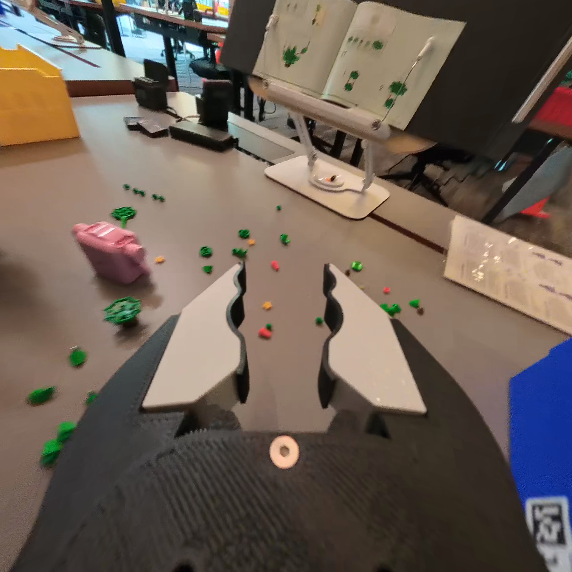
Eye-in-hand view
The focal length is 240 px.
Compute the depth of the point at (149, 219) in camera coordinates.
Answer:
Its depth is about 33.3 cm.
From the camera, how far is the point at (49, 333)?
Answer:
Roughly 21.0 cm from the viewpoint.
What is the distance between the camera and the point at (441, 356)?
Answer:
It's about 25.2 cm away.
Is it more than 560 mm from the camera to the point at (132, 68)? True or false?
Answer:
True.
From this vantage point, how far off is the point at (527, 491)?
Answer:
The depth is 16.7 cm.
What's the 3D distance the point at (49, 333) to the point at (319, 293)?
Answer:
Approximately 26.2 cm.
